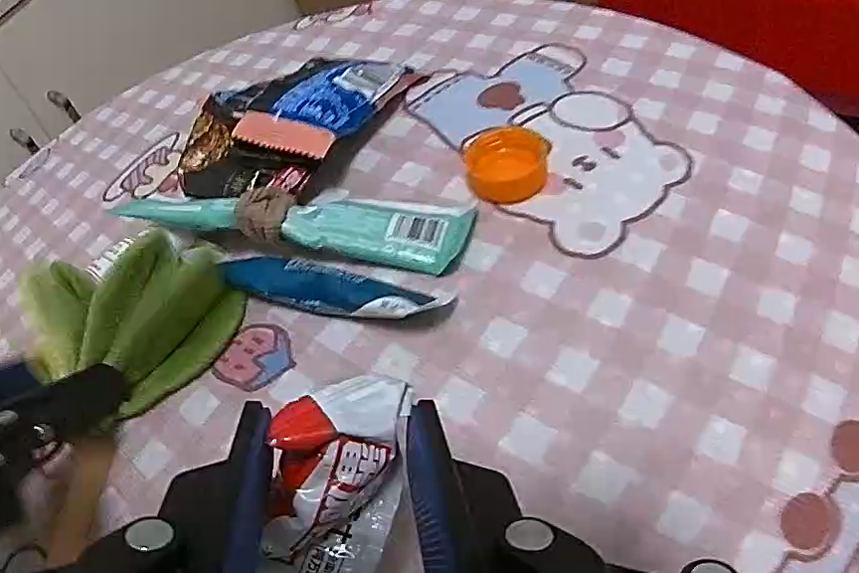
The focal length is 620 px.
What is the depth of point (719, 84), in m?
0.215
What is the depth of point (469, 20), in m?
0.306
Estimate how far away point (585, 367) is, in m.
0.164
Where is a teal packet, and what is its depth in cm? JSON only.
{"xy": [405, 235], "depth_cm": 20.8}
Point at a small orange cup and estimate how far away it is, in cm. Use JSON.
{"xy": [504, 158], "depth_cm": 21.4}
